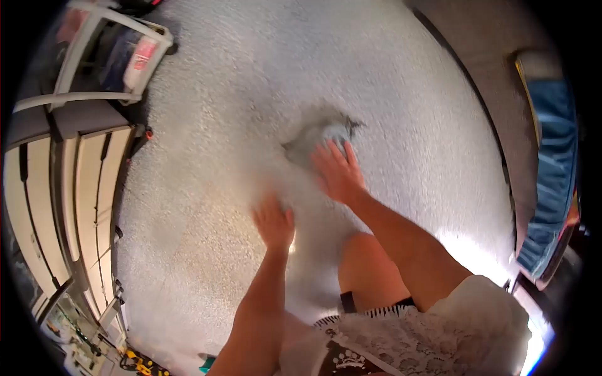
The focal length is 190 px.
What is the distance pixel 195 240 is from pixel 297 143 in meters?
0.465

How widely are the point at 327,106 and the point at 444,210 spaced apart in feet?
1.904

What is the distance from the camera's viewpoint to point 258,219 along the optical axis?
0.526 meters

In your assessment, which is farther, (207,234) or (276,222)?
(207,234)

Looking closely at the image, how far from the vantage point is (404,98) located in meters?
0.456

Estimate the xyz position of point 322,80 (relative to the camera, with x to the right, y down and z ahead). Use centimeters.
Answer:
(6.2, -26.9, 44.0)

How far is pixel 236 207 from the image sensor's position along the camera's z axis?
0.538 meters

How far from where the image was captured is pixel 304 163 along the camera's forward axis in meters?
0.488

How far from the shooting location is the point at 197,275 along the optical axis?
618mm

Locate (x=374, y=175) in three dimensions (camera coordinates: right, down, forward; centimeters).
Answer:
(21.6, -2.9, 51.8)

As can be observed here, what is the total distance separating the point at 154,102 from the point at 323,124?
515 mm

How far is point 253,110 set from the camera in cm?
46.0

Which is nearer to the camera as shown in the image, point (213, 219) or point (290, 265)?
point (213, 219)

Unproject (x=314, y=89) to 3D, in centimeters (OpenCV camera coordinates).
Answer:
(4.2, -24.5, 44.4)

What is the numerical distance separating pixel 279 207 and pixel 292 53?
42.0cm

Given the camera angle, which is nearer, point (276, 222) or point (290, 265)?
point (276, 222)

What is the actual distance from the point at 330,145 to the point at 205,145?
0.337 m

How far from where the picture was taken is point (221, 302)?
2.194 feet

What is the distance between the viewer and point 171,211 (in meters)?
0.541

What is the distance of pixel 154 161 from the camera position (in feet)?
1.610

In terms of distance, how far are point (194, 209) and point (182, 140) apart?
0.706 ft
